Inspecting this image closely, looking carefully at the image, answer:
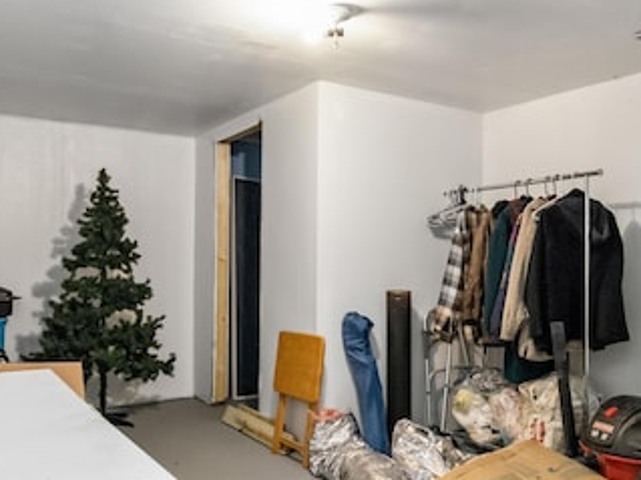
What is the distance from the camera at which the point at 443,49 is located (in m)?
3.28

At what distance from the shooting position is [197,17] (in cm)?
301

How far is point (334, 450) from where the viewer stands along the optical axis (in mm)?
3628

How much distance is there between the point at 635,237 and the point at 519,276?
732 millimetres

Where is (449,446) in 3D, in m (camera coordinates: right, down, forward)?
(0.73, 1.16, 3.48)

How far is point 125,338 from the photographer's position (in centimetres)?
487

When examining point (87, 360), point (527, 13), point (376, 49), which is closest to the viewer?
point (527, 13)

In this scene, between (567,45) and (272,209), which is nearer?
(567,45)

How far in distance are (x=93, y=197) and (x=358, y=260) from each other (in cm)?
213

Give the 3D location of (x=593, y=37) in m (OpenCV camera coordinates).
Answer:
(1.31, -0.96, 3.02)

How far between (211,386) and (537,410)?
290 centimetres

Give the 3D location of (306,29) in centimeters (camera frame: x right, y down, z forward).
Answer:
(-5, -98, 313)

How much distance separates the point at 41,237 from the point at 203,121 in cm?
155

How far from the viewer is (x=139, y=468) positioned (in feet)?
2.68

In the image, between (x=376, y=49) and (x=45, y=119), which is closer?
(x=376, y=49)

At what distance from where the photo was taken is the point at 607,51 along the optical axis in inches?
126

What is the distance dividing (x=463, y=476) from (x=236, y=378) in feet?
11.3

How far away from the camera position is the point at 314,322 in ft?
13.2

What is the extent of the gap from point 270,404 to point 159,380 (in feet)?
4.87

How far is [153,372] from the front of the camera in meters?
4.94

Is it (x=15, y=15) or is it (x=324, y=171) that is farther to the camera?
(x=324, y=171)

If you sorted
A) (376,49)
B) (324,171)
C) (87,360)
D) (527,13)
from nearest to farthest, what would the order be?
(527,13), (376,49), (324,171), (87,360)

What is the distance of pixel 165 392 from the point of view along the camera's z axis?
5604 mm
